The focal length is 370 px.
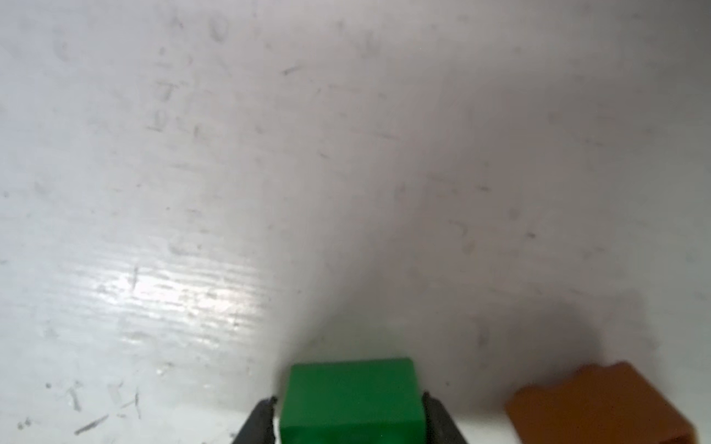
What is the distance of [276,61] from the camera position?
0.250 ft

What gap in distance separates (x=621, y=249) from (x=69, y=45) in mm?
129

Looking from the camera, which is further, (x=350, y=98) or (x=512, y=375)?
(x=512, y=375)

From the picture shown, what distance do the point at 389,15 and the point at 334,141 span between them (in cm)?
2.6

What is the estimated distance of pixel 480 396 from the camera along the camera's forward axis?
0.101m

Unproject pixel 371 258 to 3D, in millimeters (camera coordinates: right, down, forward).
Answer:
(4, 8, 89)

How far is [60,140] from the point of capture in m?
0.080

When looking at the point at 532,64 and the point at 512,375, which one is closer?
the point at 532,64

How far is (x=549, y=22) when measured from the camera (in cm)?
7.4

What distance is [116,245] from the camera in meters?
0.088

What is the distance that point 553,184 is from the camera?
8.4 centimetres

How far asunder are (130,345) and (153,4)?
7.6 cm

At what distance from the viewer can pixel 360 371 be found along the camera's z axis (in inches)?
3.67

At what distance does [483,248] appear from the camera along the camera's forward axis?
8.9cm

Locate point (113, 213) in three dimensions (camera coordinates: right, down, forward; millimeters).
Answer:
(-57, -2, 85)

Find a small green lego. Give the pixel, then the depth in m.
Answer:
(352, 408), 0.084 m

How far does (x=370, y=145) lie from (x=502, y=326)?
5.4 cm
